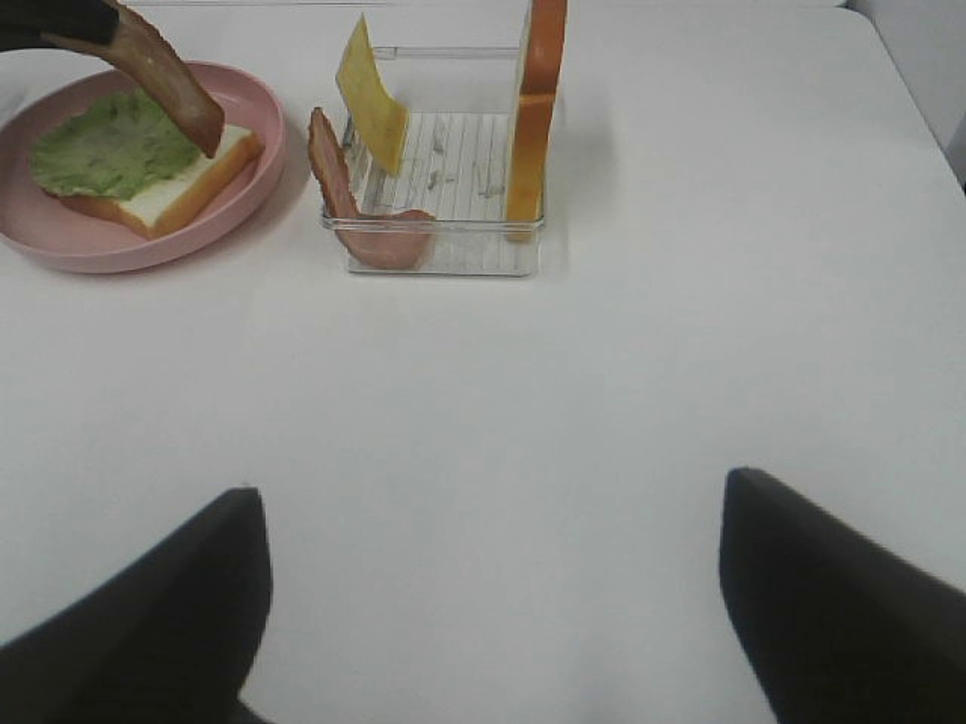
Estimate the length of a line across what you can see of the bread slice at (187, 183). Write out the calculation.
True size ≈ 11.0 cm
Edges: (104, 219), (259, 153)
Size in the image = sqrt((259 - 104)^2 + (219 - 153)^2) = 168 px
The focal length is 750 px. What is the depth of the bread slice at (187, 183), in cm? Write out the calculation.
Depth = focal length * true size / size in the image = 750 * 11.0 / 168 = 49.1 cm
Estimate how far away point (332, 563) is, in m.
0.35
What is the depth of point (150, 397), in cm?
41.7
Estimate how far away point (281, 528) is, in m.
0.37
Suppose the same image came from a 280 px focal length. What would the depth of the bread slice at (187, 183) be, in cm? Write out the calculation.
Depth = focal length * true size / size in the image = 280 * 11.0 / 168 = 18.3 cm
